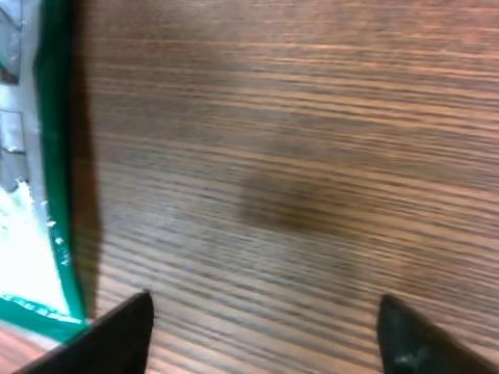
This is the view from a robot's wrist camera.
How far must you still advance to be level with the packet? 5.4 centimeters.
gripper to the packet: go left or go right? Left.
